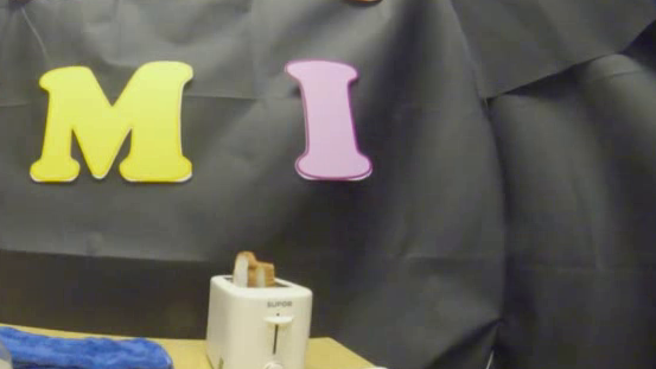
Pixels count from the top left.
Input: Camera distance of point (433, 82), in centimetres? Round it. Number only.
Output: 90
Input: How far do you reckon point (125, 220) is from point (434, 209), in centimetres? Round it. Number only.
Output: 64
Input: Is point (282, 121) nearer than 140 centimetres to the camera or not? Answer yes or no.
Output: Yes
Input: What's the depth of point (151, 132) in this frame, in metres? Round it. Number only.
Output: 0.73
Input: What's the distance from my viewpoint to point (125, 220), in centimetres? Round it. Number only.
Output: 66
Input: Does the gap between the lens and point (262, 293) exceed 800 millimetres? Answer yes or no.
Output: No
